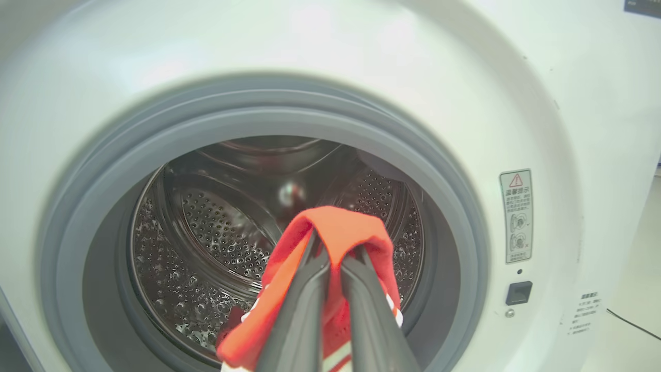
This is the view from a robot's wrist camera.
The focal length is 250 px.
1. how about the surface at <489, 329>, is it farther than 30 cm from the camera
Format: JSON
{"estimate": false}
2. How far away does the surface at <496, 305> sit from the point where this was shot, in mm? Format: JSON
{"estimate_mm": 188}
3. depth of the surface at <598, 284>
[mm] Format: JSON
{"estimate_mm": 184}
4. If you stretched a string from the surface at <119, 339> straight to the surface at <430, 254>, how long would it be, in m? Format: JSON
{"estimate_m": 0.255}
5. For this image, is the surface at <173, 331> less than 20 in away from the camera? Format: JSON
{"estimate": true}
